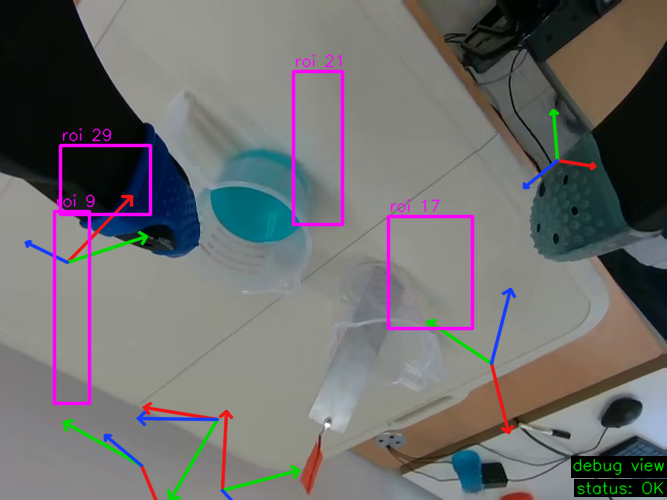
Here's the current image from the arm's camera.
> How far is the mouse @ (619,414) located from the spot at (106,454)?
~996 millimetres.
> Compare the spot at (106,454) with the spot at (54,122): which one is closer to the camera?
The spot at (54,122).
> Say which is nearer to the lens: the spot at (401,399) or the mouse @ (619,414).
The spot at (401,399).
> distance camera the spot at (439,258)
~395 millimetres.
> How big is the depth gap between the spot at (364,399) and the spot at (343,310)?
~187 millimetres.
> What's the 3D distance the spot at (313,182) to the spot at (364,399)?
~312 millimetres.
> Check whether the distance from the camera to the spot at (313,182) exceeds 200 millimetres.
Yes.
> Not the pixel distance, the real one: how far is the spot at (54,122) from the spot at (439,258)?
~361 millimetres.
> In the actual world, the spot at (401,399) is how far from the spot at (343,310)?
~247 millimetres.
